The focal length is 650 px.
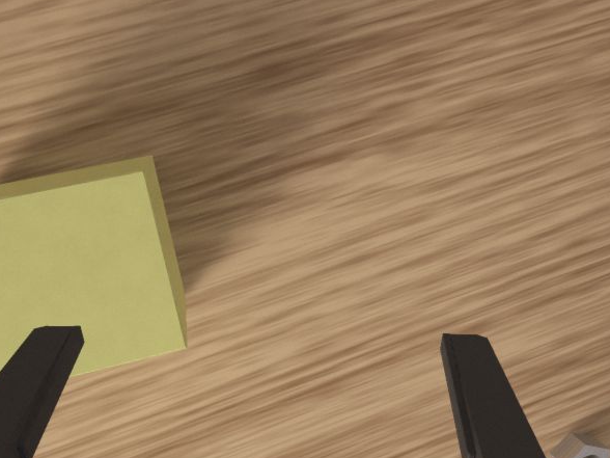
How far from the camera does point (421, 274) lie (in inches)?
8.71

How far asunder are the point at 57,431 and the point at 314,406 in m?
0.08

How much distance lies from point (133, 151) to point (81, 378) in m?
0.07

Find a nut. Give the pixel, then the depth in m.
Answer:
(577, 451), 0.236 m

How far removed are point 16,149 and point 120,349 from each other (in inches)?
2.82

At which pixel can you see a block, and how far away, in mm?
(71, 264), 154 mm

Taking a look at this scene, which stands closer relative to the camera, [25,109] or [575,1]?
[25,109]

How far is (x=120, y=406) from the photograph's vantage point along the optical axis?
8.27 inches

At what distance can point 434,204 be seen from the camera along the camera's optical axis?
21.7 cm

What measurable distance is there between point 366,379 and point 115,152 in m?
0.11

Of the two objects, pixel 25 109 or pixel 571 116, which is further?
pixel 571 116

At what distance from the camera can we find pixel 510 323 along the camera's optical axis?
23.1 centimetres

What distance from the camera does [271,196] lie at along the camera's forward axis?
0.677 ft

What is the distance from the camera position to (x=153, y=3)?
0.622ft

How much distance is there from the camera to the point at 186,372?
21.2cm

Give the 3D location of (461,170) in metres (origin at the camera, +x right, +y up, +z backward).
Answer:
(0.053, 0.020, -0.217)

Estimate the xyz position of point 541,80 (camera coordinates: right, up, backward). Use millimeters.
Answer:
(80, 50, -216)

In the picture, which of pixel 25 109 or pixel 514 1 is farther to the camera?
pixel 514 1

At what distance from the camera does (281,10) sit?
0.20 metres
